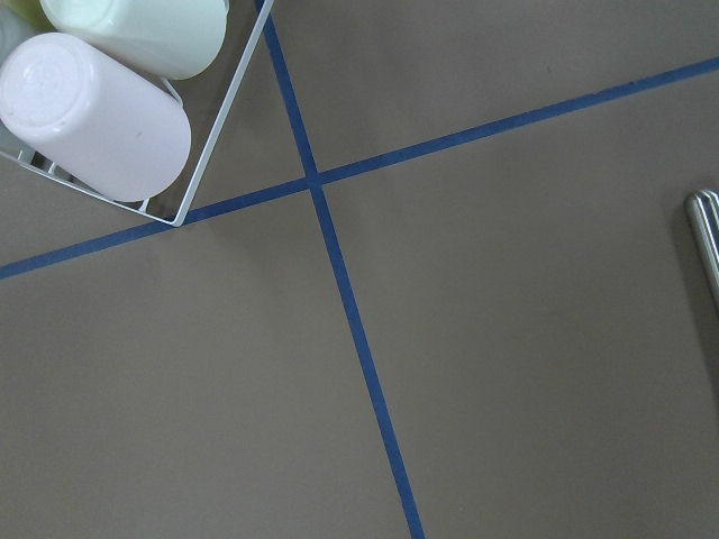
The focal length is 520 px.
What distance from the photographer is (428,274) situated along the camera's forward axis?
16.09 inches

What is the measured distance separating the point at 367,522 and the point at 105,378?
0.758 ft

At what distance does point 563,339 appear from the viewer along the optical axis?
0.404m

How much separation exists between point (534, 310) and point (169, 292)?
0.936ft

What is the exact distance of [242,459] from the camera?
1.315ft

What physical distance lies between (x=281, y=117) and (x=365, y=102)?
0.068 metres

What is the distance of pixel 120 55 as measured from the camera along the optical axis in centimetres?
29.0

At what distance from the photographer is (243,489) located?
1.310 feet

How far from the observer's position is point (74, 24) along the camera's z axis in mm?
265

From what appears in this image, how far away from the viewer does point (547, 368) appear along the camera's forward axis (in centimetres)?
40.3

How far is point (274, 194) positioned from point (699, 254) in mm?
335

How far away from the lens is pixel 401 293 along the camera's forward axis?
1.338 feet

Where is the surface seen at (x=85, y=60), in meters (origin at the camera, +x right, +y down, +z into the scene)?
(-0.134, -0.104, 0.255)

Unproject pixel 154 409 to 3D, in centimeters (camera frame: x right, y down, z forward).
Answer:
(-15.9, 10.6, 40.4)

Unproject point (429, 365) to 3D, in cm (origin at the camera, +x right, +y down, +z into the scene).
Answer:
(5.4, 7.2, 40.4)

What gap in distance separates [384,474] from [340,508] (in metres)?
0.042

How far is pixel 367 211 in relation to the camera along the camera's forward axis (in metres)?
0.412

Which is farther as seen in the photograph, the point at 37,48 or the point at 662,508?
the point at 662,508

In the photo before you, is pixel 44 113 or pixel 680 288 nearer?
pixel 44 113

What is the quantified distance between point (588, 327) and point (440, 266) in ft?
0.402

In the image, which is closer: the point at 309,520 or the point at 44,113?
the point at 44,113
